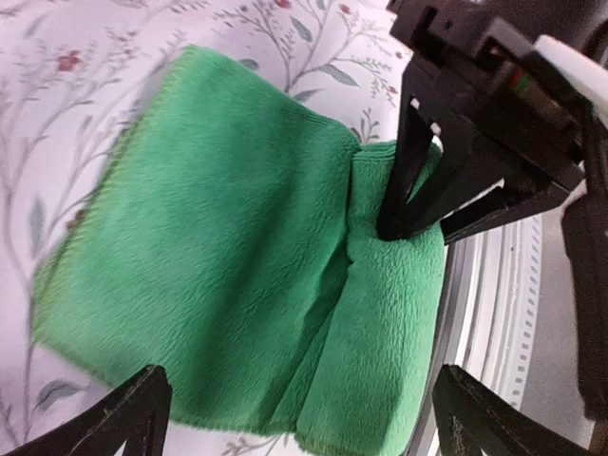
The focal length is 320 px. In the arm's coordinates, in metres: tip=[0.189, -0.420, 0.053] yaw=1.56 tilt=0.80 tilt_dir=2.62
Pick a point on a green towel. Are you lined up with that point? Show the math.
Green towel: pixel (224, 261)
Where the gripper would land if lowered vertically: (260, 364)
Error right in the picture ≈ -0.015 m
Error up in the picture ≈ 0.044 m
Picture right, in the arm's axes = (cos(yaw), sin(yaw)) = (cos(1.56), sin(1.56)) = (0.011, 1.000)
Picture up, in the arm's axes = (-sin(yaw), cos(yaw)) = (-1.000, 0.011)
Move = error right · picture right + error up · picture up = -0.015 · (0.011, 1.000) + 0.044 · (-1.000, 0.011) = (-0.044, -0.015) m
New position = tip + move = (0.189, -0.420) + (-0.044, -0.015) = (0.145, -0.435) m
Distance to move = √((-0.044)² + (-0.015)²) = 0.046 m
Lined up (within 0.02 m)? 0.046 ≥ 0.02, so no
